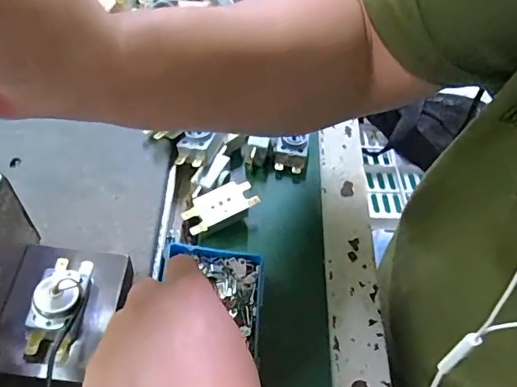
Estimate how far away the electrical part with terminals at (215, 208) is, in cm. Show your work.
Edges: (188, 231), (259, 197)
Physical size ≈ 6.2 cm
Size in pixels = √((259 - 188)² + (231 - 197)²) = 79 px
Focal length ≈ 470 px
Distance from the camera = focal length · physical size / size in pixels = 470 · 6.2 / 79 = 36.9 cm
